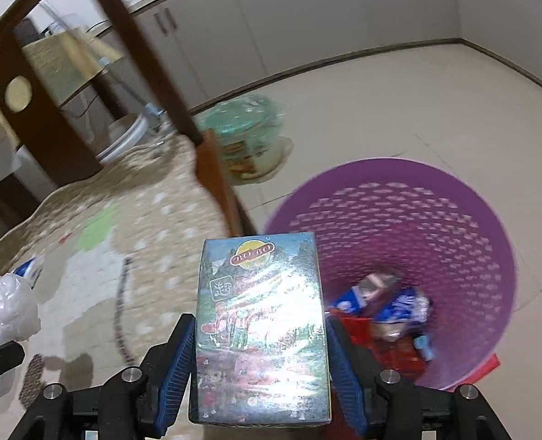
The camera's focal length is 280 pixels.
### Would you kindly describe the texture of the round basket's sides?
Perforated with many small holes

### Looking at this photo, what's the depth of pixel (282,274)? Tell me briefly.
Depth: 115 mm.

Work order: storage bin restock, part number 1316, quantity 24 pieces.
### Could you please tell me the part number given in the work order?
The part number in the work order is 1316.

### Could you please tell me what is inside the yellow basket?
The basket is purple, with small packets inside.

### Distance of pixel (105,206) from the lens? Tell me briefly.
354 mm or so.

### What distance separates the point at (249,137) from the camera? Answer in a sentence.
I'd say 838 mm.

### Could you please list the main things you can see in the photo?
I can see a cartoon-covered box held by a black gripper, a purple basket with small packets inside, a patterned surface, a wooden chair and a greenish clear container on the floor.

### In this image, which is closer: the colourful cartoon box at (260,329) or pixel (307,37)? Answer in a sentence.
The colourful cartoon box at (260,329) is the nearer one.

